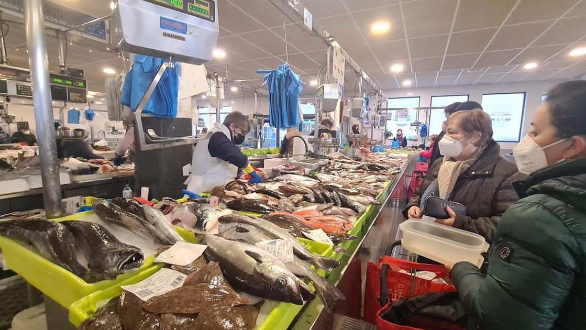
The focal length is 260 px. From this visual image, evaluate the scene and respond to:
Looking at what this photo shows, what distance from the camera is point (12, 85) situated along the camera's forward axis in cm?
334

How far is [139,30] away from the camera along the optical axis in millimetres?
1625

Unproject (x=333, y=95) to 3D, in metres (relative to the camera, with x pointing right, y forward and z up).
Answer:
(0.74, 4.66, 1.27)

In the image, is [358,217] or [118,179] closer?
[358,217]

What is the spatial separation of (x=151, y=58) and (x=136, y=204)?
1361 mm

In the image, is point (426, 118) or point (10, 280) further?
point (426, 118)

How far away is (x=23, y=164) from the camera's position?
301 centimetres

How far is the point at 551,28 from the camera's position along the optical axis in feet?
18.1

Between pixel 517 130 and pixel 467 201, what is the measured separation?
13.6 metres

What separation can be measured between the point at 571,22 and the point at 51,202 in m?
8.56

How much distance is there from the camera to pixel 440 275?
1610 millimetres

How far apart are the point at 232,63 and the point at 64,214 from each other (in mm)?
8450

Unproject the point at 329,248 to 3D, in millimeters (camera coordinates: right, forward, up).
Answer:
(186, 1302, -417)

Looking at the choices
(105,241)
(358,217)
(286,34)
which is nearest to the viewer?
(105,241)

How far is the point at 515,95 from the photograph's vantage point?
38.4 ft

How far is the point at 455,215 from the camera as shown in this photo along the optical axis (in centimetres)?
195

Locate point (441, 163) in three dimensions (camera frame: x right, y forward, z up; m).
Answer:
(1.57, 2.71, 0.02)

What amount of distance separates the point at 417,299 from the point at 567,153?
3.18ft

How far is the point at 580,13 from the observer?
4822 millimetres

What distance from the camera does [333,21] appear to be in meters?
5.49

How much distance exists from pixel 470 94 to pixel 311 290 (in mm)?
14713

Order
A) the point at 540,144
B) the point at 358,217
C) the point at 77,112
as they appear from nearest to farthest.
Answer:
1. the point at 540,144
2. the point at 358,217
3. the point at 77,112

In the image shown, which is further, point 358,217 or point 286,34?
point 286,34
